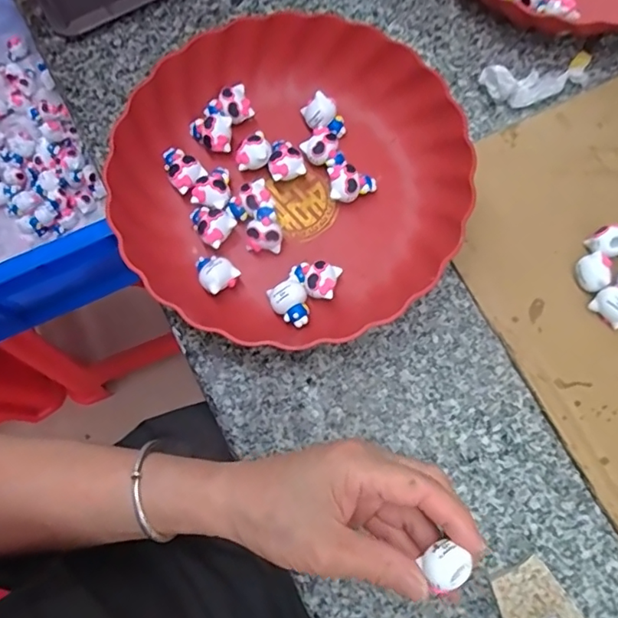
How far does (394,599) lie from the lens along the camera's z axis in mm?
325

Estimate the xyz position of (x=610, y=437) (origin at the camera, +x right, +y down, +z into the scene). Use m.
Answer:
(0.202, 0.086, 0.344)

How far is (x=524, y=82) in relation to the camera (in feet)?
1.342

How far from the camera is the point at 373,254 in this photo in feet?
1.248

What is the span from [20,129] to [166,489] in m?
0.566

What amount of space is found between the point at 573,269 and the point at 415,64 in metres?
0.186

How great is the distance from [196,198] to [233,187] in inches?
1.23

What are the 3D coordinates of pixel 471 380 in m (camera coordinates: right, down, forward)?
(0.114, 0.050, 0.363)

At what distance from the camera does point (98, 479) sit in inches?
11.51

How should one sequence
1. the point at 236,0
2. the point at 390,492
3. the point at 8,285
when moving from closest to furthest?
the point at 390,492, the point at 236,0, the point at 8,285

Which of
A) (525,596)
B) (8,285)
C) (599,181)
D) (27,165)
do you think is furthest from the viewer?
(27,165)

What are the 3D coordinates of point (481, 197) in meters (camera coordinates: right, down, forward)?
(0.129, -0.083, 0.391)

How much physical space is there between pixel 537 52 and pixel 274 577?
485 mm

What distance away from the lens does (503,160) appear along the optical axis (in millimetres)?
402

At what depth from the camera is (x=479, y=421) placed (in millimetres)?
355

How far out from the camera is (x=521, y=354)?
359mm

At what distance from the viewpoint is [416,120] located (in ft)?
1.284

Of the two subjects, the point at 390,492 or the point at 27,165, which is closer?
the point at 390,492

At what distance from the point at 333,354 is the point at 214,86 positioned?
224 mm

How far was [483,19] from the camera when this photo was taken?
0.443 meters

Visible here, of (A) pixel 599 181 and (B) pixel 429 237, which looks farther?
(A) pixel 599 181

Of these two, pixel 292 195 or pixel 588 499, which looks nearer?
pixel 588 499

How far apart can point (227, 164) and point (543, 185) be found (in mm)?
241
